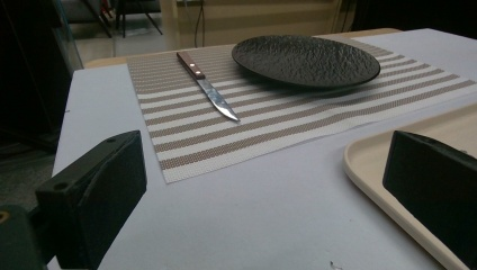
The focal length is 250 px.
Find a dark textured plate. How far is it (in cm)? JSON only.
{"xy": [305, 60], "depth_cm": 38.0}
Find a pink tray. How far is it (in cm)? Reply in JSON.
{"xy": [371, 163], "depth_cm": 20.2}
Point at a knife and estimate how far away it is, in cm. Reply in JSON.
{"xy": [207, 84], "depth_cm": 30.7}
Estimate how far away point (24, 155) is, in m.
1.134
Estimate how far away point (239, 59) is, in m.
0.339
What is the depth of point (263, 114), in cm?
26.4
